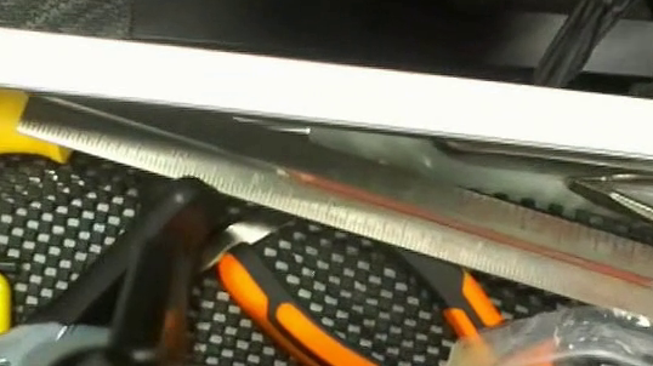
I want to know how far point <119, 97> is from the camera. 31.0 cm
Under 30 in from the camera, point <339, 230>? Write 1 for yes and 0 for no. 1
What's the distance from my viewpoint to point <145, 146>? 34.1 cm
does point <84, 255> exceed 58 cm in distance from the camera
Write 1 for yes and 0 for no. 0
